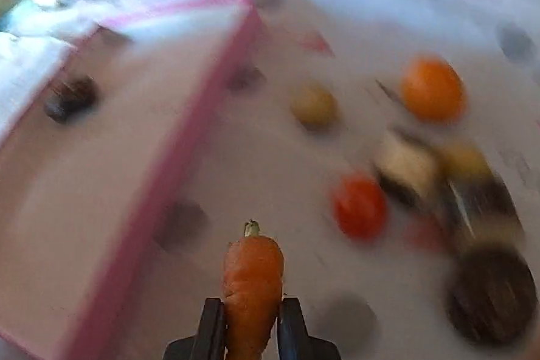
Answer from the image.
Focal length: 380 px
Operator: If the picture were mirrored top-to-bottom, would the tomato located at (357, 197) then sit nearer the top edge than the carrot? Format: JSON
Robot: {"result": "no"}
Operator: For someone facing the camera, would it be right to tell them the carrot is on their left compared to the tomato located at (357, 197)? Format: JSON
Robot: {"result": "no"}
